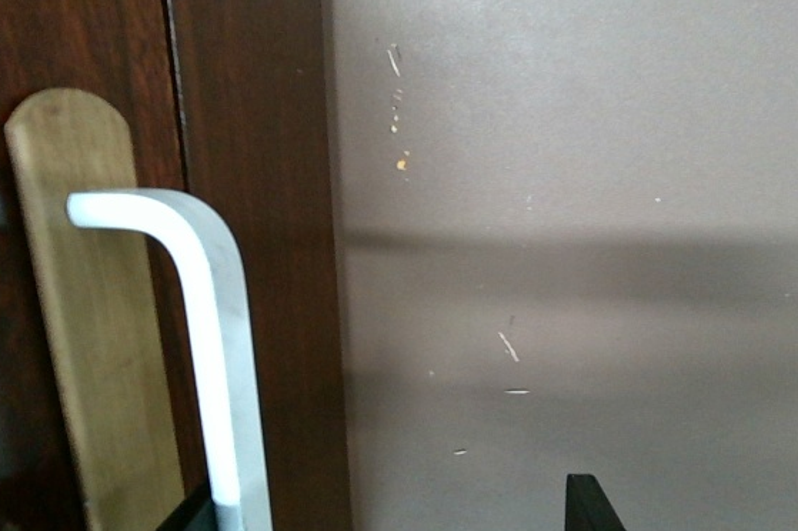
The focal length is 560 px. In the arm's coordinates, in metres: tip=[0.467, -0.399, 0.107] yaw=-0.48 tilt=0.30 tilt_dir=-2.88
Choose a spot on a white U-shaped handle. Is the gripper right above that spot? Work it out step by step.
White U-shaped handle: at (199, 241)
Spot straight below the gripper: (469, 338)
Offset right in the picture: about -0.028 m
Offset up in the picture: about 0.082 m
Picture right, in the arm's axes = (cos(yaw), sin(yaw)) = (cos(-0.48), sin(-0.48)) = (0.887, -0.462)
Picture up, in the arm's axes = (-sin(yaw), cos(yaw)) = (0.462, 0.887)
Move = offset right * picture right + offset up * picture up = -0.028 * (0.887, -0.462) + 0.082 * (0.462, 0.887) = (0.013, 0.086) m
New position = tip + move = (0.467, -0.399) + (0.013, 0.086) = (0.480, -0.313) m
Length of the move = sqrt(0.013^2 + 0.086^2) = 0.087 m
Lined up (within 0.02 m)? 0.087 >= 0.02, so no
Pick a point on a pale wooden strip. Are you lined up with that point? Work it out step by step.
Pale wooden strip: at (69, 139)
Spot straight below the gripper: (469, 338)
Offset right in the picture: about -0.060 m
Offset up in the picture: about 0.103 m
Picture right, in the arm's axes = (cos(yaw), sin(yaw)) = (cos(-0.48), sin(-0.48)) = (0.887, -0.462)
Picture up, in the arm's axes = (-sin(yaw), cos(yaw)) = (0.462, 0.887)
Move = offset right * picture right + offset up * picture up = -0.060 * (0.887, -0.462) + 0.103 * (0.462, 0.887) = (-0.006, 0.119) m
New position = tip + move = (0.467, -0.399) + (-0.006, 0.119) = (0.461, -0.280) m
Length of the move = sqrt((-0.006)^2 + 0.119^2) = 0.119 m
Lined up (within 0.02 m)? 0.119 >= 0.02, so no
